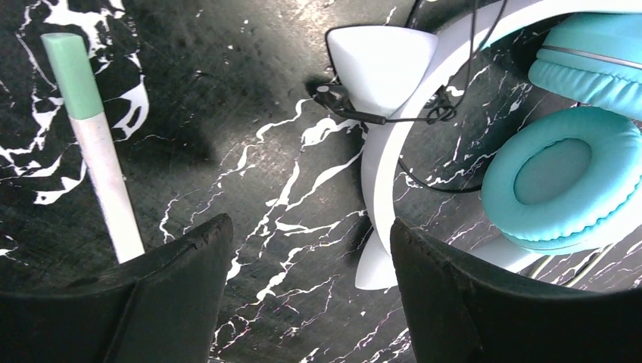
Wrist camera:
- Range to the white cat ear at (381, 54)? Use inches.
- 5.6 inches.
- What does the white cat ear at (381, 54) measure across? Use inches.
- 1.6 inches.
